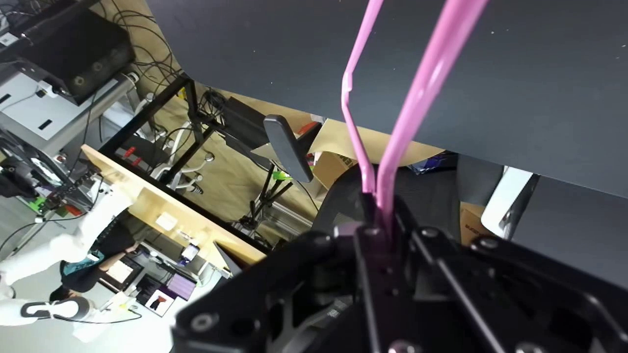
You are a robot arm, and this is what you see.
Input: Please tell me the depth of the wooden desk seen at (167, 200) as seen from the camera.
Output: About 1.60 metres.
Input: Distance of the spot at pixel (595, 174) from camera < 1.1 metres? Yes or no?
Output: yes
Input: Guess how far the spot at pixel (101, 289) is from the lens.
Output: The spot at pixel (101, 289) sits about 3.95 metres away.
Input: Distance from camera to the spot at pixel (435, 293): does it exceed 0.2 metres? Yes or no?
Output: no
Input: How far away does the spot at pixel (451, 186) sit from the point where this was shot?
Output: Maybe 0.97 metres.
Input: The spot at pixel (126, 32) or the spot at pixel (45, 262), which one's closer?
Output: The spot at pixel (45, 262) is closer to the camera.
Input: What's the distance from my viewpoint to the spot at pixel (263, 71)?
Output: Maybe 0.66 metres.
